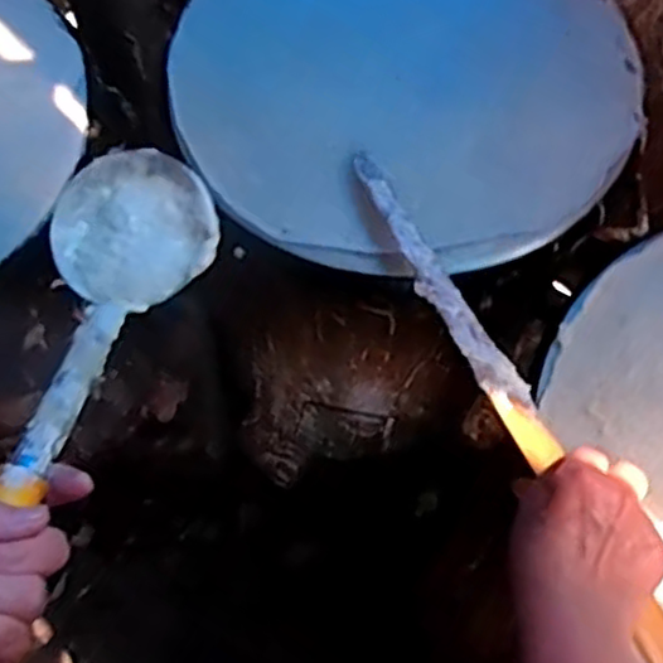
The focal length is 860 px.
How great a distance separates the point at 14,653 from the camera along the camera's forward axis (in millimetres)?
354

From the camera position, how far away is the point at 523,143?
0.698 metres

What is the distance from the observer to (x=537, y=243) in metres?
0.651

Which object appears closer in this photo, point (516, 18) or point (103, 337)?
point (103, 337)

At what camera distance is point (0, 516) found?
35.7 cm

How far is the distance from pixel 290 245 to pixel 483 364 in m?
0.178

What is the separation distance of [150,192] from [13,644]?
0.283m

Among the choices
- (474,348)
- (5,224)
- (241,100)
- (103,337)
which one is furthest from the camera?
(241,100)

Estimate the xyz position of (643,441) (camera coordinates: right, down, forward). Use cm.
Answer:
(20.4, 7.3, 57.4)

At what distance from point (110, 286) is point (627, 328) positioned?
355 millimetres

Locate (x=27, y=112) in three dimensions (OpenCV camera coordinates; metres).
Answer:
(-0.244, -0.175, 0.675)

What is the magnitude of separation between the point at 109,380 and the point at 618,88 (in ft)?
1.936

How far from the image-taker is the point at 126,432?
1.034 meters

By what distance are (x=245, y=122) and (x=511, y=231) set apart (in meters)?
0.230

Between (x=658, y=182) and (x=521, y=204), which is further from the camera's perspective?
(x=658, y=182)

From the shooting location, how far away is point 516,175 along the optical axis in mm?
678

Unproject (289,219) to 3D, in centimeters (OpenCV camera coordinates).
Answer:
(-3.3, -8.5, 65.6)

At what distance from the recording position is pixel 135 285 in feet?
1.674

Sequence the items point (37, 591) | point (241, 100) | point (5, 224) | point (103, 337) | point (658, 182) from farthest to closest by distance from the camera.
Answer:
point (658, 182) > point (241, 100) > point (5, 224) > point (103, 337) > point (37, 591)

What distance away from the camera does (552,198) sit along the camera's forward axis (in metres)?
0.668

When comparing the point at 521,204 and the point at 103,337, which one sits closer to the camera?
the point at 103,337

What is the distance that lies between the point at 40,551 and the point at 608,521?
301mm

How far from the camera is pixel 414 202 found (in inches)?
25.10
